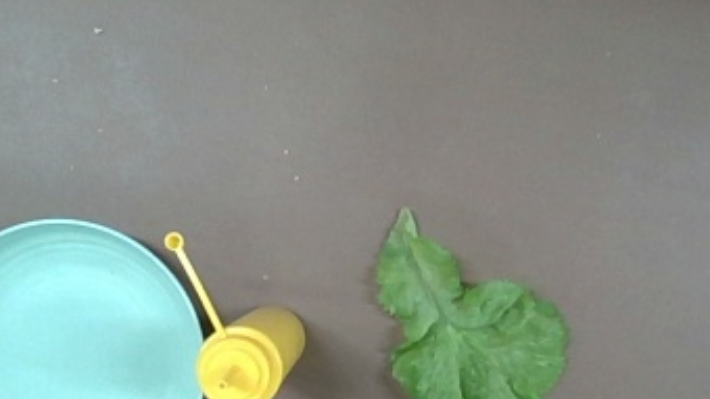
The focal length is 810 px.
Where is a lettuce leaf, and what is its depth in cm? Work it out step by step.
Location: (477, 343)
Endpoints: (379, 287), (546, 395)
Span in the image = √((546 − 379)² + (395 − 287)²) = 199 px
True span ≈ 14.2 cm
Distance from the camera = focal length × true span / span in the image = 810 × 14.2 / 199 = 57.8 cm
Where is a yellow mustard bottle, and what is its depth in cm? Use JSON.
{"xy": [249, 360], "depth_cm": 42.9}
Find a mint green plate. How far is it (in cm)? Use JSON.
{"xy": [61, 356], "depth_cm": 57.5}
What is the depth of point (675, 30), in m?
0.565
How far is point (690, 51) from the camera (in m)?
0.566
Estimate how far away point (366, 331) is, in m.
0.583
